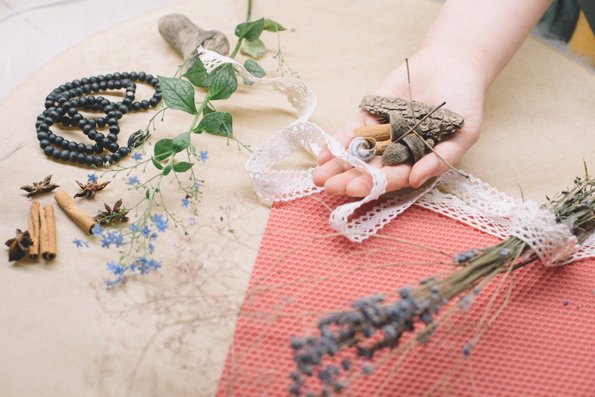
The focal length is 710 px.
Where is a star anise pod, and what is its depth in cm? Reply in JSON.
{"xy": [40, 186], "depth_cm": 70.9}
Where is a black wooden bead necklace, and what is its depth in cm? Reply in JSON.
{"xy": [90, 126], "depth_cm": 76.7}
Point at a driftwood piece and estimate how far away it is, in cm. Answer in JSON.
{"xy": [420, 109], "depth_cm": 70.6}
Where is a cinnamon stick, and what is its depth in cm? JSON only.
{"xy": [34, 230], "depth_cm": 67.3}
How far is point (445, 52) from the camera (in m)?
0.797
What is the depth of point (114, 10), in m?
0.978
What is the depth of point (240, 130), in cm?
79.5
